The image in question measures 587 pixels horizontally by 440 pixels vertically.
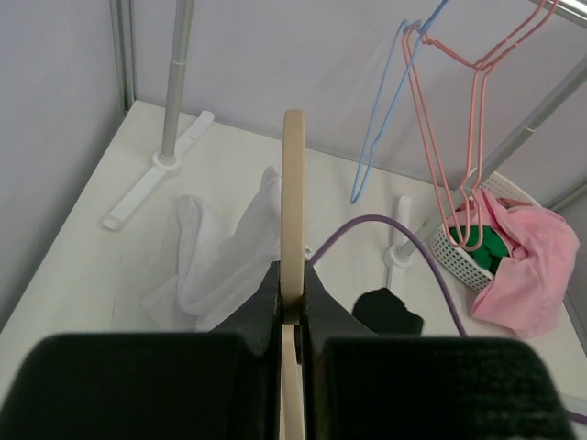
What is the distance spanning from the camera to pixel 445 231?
76.3cm

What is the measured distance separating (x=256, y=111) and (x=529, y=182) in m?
0.777

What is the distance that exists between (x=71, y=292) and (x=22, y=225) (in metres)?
0.123

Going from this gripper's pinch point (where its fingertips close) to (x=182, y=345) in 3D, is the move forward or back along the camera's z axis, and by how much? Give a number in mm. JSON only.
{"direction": "back", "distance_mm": 115}

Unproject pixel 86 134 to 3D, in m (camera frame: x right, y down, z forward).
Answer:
(-0.396, -0.167, 0.670)

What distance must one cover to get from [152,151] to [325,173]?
393 millimetres

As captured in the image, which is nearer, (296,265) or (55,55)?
(296,265)

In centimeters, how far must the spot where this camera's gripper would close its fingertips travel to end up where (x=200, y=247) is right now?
50.6

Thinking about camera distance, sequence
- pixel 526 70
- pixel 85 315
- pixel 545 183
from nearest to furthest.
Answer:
pixel 85 315
pixel 526 70
pixel 545 183

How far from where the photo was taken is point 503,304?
2.342 ft

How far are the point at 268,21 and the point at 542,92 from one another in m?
0.599

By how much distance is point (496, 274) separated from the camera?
0.709 meters

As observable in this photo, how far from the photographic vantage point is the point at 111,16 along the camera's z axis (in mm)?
657

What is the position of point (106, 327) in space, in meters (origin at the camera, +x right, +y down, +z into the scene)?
(-0.289, 0.160, 0.542)

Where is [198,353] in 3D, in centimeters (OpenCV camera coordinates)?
(-0.9, 1.2, 3.4)

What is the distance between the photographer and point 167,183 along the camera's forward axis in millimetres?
720

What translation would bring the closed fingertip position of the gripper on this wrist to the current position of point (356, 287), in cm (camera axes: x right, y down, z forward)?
(12.0, 11.0, 56.3)

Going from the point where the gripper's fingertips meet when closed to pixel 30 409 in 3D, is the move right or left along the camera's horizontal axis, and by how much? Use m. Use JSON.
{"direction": "left", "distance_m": 0.021}

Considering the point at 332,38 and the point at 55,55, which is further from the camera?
the point at 332,38

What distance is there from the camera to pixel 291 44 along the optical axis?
0.712 metres

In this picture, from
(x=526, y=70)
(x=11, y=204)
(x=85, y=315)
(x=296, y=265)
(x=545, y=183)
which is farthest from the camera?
(x=545, y=183)

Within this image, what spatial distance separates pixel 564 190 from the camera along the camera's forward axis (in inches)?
39.77

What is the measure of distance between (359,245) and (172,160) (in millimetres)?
428

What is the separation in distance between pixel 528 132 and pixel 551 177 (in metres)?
0.626

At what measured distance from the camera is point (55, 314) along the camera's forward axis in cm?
53.1

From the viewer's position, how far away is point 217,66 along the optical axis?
2.485ft
